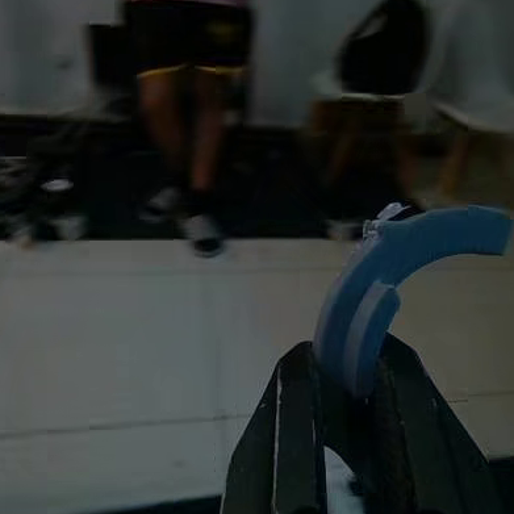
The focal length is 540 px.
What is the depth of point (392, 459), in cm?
7.4
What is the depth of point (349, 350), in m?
0.08
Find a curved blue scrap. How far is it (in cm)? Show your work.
Pixel: (362, 301)
Opposite edges: (319, 365), (469, 207)
Span in the image = √((469 − 319)² + (365 − 207)²) = 218 px
True span ≈ 3.6 cm
Depth = focal length × true span / span in the image = 540 × 3.6 / 218 = 8.9 cm
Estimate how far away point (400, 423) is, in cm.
7.4
